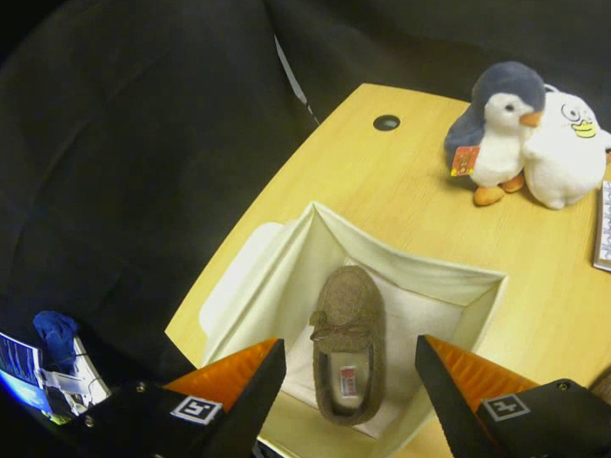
If you measured straight from the open storage box near (454, 285) to the point at (167, 277) with a ruler, what would you get? Roughly is fine. Answer in a sentence.
Answer:
My estimate is 35 inches.
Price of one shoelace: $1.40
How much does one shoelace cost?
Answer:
$1.40
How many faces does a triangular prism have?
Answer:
A triangular prism has five faces.
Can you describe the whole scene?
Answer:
A light wooden table holds a cream fabric bin with a fuzzy brown slip-on shoe inside, and a plush penguin sits next to a white plush toy behind it. Two black and orange gripper fingers reach in from the bottom of the view. Dark fabric fills the background, with some blue items at the lower left.
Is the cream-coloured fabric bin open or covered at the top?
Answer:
The bin is open at the top.
Tell me the distance from the viewpoint to the open storage box near (454, 285). Roughly is fine. Tell me briefly.
Answer:
About 9 inches from the camera.
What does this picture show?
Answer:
It shows a robot gripper above a pale bin with a brown moccasin-style shoe in it, on a wooden table with plush toys.
